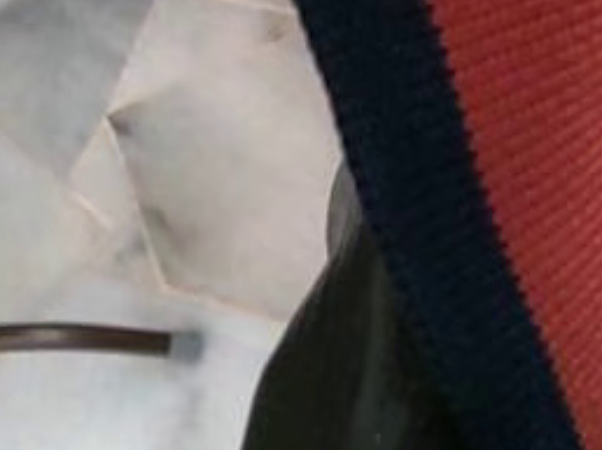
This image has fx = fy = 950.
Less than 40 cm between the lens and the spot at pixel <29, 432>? no
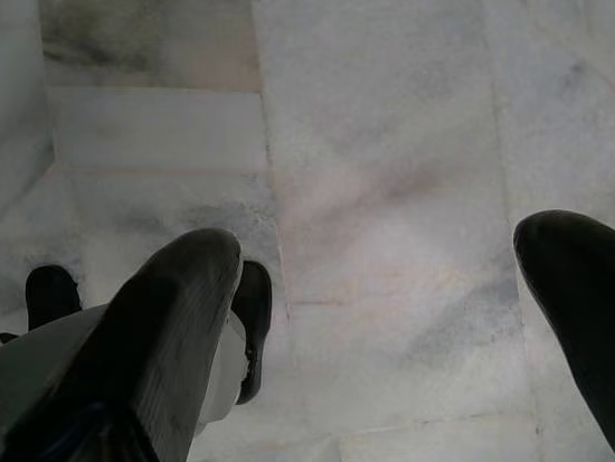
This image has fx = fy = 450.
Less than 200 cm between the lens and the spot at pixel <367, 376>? yes
